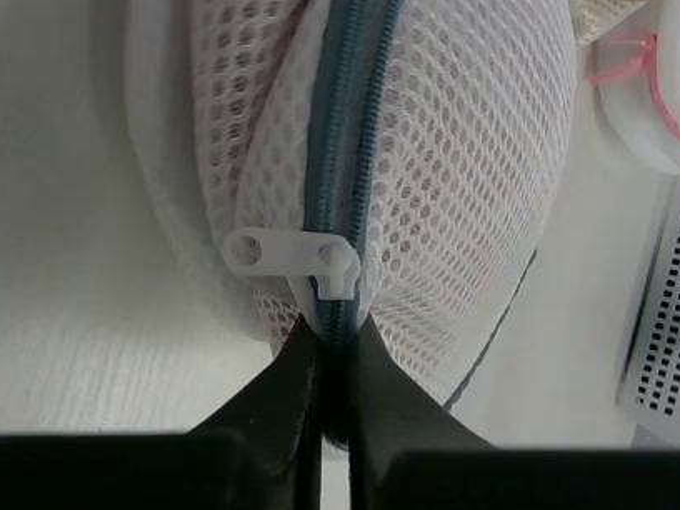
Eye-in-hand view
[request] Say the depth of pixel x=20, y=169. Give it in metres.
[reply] 0.14 m
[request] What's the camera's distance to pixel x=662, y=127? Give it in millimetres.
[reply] 393 mm
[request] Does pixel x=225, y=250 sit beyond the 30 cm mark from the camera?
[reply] no
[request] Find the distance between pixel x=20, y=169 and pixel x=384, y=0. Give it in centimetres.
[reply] 9 cm
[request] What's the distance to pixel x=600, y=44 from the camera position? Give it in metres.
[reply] 0.38 m
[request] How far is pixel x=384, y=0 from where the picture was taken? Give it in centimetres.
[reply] 12 cm
